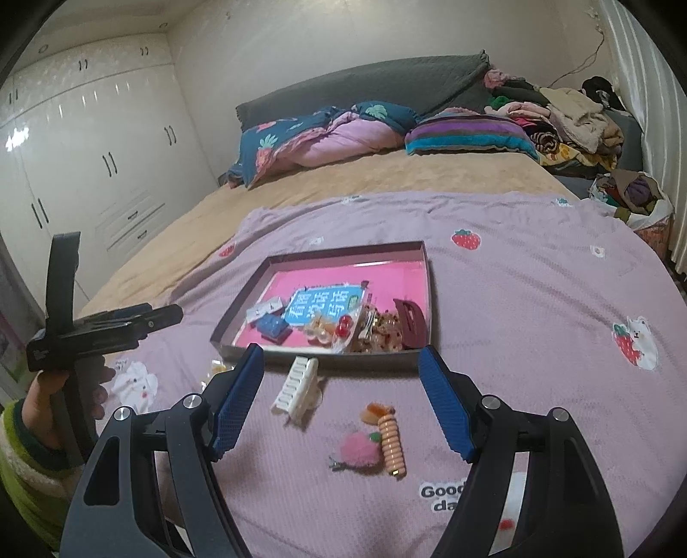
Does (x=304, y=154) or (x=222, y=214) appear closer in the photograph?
(x=222, y=214)

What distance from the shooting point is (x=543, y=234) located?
39.8 cm

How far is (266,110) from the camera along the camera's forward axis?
1.869 meters

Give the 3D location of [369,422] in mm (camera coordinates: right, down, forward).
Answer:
(29, 143, 241)

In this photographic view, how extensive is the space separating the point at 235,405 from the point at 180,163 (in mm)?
2940

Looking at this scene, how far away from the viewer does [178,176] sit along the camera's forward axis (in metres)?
2.171

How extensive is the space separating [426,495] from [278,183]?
1352 mm

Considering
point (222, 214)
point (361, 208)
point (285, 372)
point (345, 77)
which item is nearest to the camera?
point (285, 372)

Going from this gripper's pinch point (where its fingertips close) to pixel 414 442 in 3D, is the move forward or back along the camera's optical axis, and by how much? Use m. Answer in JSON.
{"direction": "forward", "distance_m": 0.083}

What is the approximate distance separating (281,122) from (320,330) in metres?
1.414

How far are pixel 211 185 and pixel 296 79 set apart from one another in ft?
5.008

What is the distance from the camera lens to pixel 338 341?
313mm

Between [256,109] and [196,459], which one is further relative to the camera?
[256,109]

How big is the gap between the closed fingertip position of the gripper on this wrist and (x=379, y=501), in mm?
169

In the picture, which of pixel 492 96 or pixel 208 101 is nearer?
pixel 492 96

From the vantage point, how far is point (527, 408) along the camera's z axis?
194mm

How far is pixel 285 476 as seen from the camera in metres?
0.209

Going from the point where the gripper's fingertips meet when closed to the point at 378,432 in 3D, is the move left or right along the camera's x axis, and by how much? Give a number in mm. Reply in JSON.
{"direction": "right", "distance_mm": 34}

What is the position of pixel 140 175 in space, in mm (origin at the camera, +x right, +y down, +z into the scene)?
(-1845, -978, 1755)

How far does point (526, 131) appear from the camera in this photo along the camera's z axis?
3.356 ft

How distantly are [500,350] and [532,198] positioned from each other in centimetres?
49.6

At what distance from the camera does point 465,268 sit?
38.7 cm

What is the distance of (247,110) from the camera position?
1921 millimetres

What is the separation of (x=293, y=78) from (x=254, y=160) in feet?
3.993

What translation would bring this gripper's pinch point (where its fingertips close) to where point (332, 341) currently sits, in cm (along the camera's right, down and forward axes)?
(-1.1, 3.5, 18.6)

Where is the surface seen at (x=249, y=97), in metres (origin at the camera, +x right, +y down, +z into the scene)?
(-0.874, -1.756, 1.942)

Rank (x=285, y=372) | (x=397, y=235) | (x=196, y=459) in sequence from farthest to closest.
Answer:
(x=397, y=235) > (x=285, y=372) > (x=196, y=459)
